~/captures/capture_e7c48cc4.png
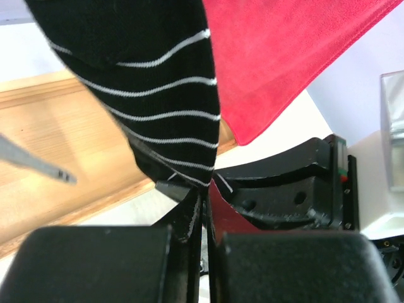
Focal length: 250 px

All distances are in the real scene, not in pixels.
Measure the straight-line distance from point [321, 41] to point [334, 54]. 1.0 inches
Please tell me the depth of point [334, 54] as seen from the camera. 12.4 inches
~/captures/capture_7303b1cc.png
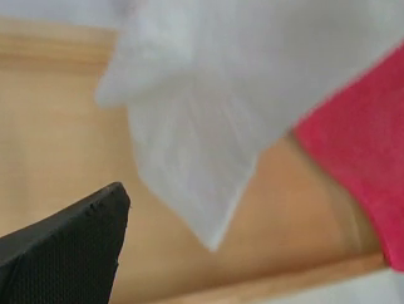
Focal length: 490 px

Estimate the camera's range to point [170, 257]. 16.2 inches
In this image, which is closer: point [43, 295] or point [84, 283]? point [43, 295]
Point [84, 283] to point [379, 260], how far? 14.9 inches
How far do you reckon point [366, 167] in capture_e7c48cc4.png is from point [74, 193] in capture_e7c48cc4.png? 15.7 inches
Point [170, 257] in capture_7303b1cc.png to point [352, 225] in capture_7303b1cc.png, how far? 8.3 inches
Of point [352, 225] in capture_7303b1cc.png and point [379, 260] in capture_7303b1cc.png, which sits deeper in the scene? point [352, 225] in capture_7303b1cc.png
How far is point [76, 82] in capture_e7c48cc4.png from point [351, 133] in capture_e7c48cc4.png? 28.6 inches
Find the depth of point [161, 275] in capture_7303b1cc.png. 15.9 inches
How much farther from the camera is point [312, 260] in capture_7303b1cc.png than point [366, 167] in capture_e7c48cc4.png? 13.2 inches
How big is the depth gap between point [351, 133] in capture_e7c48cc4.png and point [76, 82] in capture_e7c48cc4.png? 12.0 inches
